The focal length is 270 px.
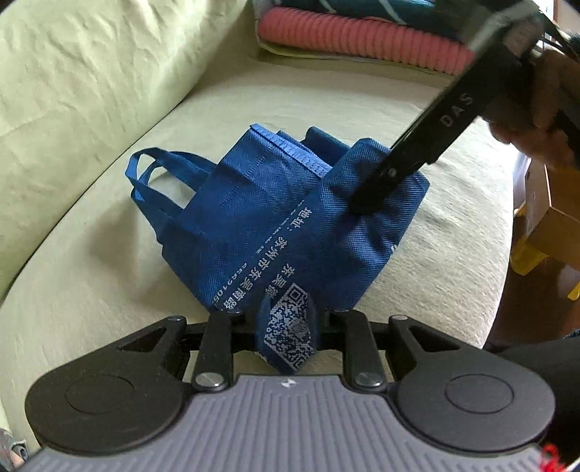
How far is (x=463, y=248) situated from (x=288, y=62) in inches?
20.01

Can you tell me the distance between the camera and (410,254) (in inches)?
7.81

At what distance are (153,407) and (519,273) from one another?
0.811 m

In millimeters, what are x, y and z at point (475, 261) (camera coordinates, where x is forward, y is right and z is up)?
(186, 151, -19)

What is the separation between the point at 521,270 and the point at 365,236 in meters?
0.674

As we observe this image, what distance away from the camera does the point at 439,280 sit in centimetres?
18.3

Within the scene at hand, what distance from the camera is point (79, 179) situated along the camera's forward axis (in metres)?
0.329

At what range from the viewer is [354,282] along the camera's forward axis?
154 mm

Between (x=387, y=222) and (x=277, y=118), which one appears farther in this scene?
(x=277, y=118)

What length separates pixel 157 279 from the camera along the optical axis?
21.5 cm

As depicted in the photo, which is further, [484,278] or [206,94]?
[206,94]

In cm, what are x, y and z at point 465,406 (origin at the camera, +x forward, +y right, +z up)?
(4.3, 3.9, -3.8)

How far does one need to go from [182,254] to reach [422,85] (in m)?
0.438

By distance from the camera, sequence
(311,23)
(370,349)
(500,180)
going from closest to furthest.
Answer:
(370,349) → (500,180) → (311,23)

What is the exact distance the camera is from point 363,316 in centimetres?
10.1

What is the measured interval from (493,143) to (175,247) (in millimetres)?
379

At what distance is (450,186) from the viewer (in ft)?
0.763

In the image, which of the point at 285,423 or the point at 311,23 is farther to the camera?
the point at 311,23

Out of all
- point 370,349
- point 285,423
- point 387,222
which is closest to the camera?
point 285,423

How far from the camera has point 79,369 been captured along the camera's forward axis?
0.164 ft

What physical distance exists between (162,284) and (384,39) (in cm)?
54.1

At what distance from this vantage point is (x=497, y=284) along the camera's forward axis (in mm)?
175

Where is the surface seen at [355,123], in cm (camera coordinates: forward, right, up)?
(30.8, 7.8, 14.1)
